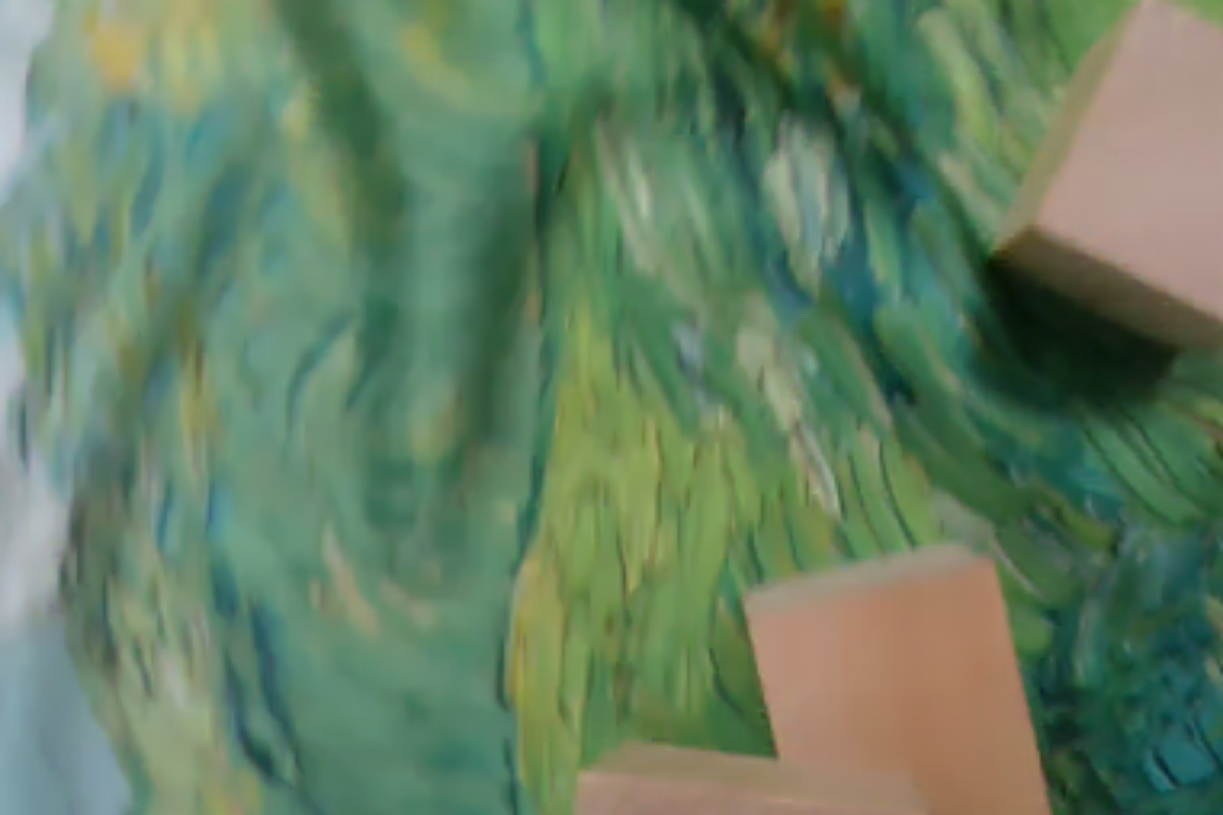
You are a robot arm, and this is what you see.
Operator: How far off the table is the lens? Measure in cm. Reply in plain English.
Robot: The camera is at 38.0 cm.
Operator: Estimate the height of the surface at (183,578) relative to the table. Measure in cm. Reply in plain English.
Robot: It's 0.0 cm up.
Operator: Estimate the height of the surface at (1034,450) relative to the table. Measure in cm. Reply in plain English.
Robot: It's 1.8 cm up.
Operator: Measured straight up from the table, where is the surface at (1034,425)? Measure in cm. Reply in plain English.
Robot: It's 1.6 cm up.
